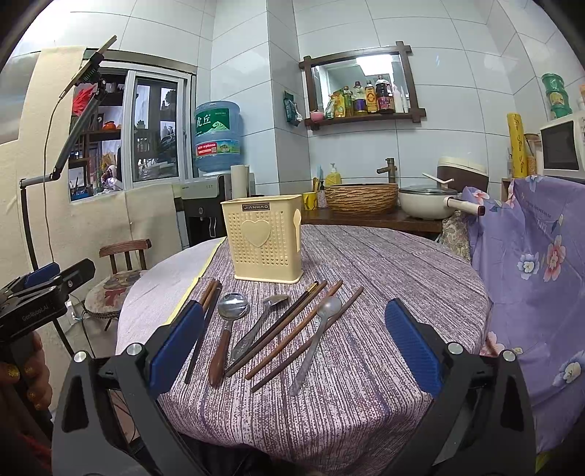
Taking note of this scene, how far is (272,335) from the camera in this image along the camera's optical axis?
0.848ft

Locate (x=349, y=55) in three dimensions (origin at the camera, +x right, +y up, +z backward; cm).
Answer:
(36.3, 116.8, -106.6)

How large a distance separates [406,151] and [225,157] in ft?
3.382

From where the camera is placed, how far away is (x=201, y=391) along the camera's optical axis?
16.7 centimetres

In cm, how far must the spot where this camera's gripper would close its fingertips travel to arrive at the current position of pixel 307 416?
11.4

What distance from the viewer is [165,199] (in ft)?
3.526

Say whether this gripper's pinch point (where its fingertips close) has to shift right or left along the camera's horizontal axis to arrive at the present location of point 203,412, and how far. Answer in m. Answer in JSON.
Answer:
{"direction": "left", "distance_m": 0.081}

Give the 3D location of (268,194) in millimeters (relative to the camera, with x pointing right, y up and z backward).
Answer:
(-130, 226, -1203)

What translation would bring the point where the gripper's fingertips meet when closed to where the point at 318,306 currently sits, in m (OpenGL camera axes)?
(0.035, -0.062, -0.179)

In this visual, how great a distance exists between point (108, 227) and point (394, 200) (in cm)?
136.5

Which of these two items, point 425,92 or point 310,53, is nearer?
point 425,92

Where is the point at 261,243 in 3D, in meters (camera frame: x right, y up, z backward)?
(-0.057, -0.012, -0.399)

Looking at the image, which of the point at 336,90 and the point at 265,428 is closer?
the point at 265,428

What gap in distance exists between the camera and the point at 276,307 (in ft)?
1.083

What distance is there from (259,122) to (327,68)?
674 millimetres

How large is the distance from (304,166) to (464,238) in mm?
1019

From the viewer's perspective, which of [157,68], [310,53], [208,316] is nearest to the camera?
[208,316]

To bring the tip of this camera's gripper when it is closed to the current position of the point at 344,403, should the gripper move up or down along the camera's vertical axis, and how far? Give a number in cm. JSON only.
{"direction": "down", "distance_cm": 10.8}

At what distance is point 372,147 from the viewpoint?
48.87 inches

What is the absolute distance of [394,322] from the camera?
0.094 meters

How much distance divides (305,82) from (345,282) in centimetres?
146.5

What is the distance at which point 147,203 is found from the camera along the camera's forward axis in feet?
3.209

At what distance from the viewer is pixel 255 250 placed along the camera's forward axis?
0.408 metres

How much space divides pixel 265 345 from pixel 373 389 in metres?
0.133

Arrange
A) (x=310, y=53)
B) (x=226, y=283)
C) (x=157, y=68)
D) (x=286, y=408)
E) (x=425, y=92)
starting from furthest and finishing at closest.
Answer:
(x=310, y=53), (x=425, y=92), (x=157, y=68), (x=226, y=283), (x=286, y=408)

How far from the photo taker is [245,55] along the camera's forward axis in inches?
40.65

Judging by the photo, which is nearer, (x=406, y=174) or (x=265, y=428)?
(x=265, y=428)
